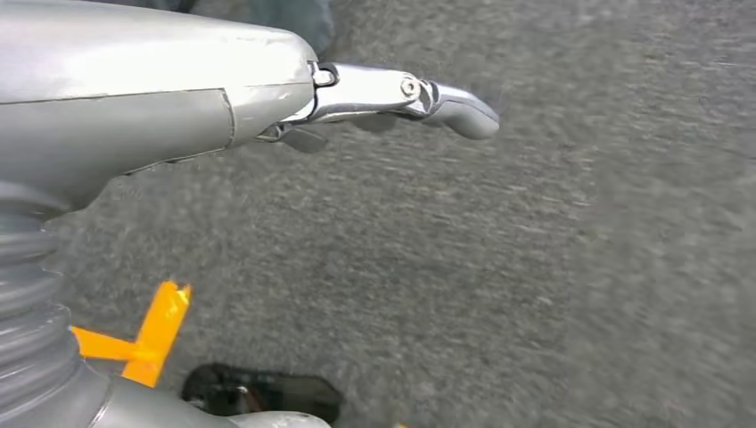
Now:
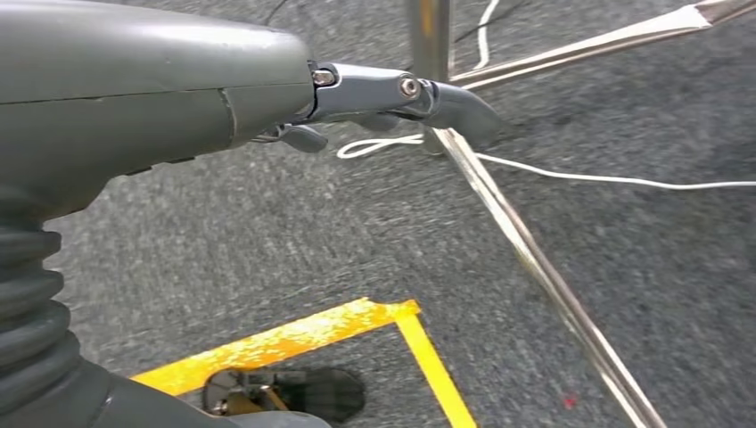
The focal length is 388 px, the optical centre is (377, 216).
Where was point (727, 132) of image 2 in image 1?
out of view
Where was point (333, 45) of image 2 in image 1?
[409, 50]
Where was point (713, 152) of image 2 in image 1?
out of view
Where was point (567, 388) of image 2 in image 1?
out of view
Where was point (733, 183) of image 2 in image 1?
out of view
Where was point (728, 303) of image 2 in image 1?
out of view
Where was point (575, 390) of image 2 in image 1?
out of view
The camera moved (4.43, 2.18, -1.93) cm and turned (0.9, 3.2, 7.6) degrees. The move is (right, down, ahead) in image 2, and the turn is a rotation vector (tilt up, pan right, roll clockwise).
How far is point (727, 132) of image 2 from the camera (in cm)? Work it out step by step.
In image 1: out of view, so can't triangulate
Estimated depth ≈ 45.0 cm
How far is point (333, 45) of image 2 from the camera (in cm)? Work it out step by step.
In image 1: (409, 50)
Lens distortion: small
Without the rotation = (409, 50) rotated by (-0.9, -3.2, -7.6) degrees = (366, 56)
Disparity in x = 366 - 333 = 33 px
Pixels from centre = 366 - 377 = -11 px
Depth = (focal length × move right - pixels from centre × move ahead) / disparity = (388 × 4.43 - (-11) × (-1.93)) / 33 = (1718.84 - 21.23) / 33 = 1697.61 / 33 = 51.4 cm
